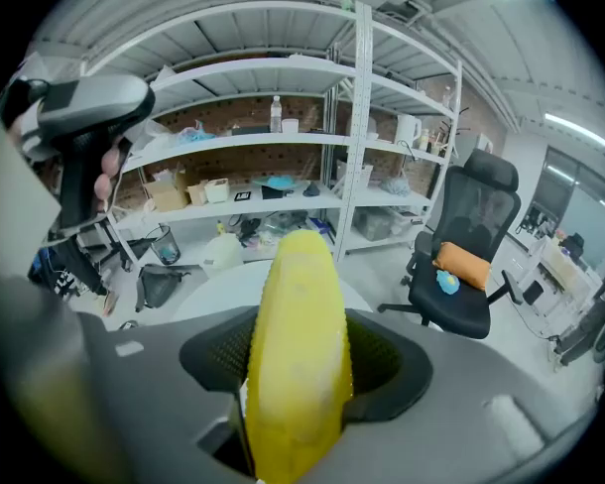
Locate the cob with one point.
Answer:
[297,310]

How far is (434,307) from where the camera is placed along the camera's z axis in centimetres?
50.5

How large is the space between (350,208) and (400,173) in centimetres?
110.4

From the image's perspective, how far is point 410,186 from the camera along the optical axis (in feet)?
5.55

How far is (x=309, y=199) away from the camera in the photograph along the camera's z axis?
100.6 cm

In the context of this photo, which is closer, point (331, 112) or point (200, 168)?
point (331, 112)

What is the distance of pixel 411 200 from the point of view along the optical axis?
109.5cm

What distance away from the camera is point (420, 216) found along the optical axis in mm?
1139

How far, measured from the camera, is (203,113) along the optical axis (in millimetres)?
935

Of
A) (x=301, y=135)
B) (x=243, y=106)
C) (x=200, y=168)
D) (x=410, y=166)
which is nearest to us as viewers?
(x=301, y=135)

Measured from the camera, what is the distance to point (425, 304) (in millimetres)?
533

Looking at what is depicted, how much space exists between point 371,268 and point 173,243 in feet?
5.59

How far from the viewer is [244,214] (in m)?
1.48

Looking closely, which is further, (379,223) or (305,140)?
(379,223)

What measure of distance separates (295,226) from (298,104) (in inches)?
44.63

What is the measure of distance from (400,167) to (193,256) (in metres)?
2.35

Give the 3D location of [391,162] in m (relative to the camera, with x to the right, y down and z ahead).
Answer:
(1.042, -0.930, 1.472)

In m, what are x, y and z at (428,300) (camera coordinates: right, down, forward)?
(0.562, 0.265, 0.530)
